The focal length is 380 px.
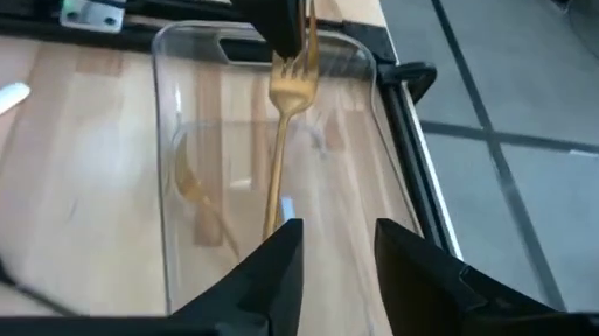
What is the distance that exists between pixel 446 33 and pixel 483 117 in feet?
1.977

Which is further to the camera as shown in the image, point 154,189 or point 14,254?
point 154,189

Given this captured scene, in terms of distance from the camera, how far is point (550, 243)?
150.2cm

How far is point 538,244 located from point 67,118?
1.680m

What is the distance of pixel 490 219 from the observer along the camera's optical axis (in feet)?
4.856

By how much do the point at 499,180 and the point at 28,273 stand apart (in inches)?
67.49

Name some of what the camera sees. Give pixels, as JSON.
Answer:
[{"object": "gold fork", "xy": [280, 141]}]

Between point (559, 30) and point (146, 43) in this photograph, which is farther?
point (559, 30)

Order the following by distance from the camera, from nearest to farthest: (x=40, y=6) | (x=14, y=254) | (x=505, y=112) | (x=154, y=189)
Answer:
(x=14, y=254) < (x=154, y=189) < (x=40, y=6) < (x=505, y=112)

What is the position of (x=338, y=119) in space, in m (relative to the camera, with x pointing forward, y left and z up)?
(0.408, -0.042, 0.053)

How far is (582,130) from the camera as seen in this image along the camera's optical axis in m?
1.963

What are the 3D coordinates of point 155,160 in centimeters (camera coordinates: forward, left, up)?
(32.9, 12.3, 0.7)

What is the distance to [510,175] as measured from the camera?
164.3 cm

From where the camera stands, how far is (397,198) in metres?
0.374

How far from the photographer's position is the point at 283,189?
345mm

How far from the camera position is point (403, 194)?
0.378 metres

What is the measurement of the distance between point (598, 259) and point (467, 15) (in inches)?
60.53

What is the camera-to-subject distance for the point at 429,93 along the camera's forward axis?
70.07 inches
